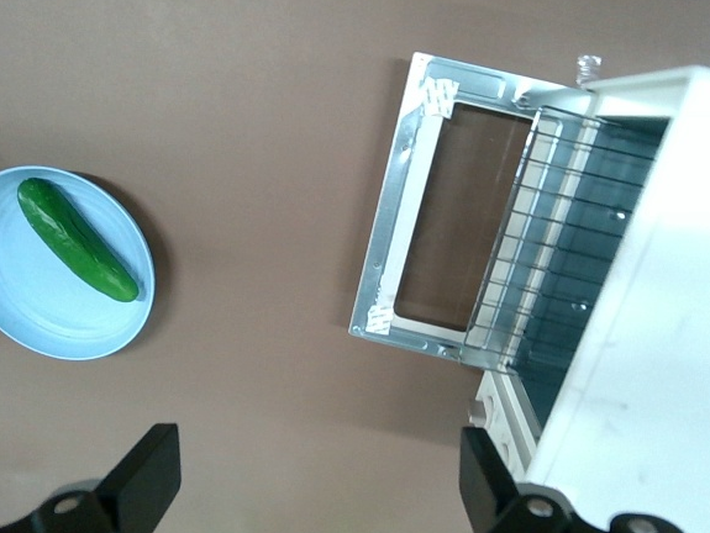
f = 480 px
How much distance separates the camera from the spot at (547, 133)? ~42.6 centimeters
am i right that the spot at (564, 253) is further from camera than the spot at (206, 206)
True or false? False
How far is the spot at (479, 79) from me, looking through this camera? ~42.1 centimeters
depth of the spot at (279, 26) ~45.7 centimeters
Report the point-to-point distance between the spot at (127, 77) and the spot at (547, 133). ~41.5 centimeters
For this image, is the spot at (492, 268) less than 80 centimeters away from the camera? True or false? True
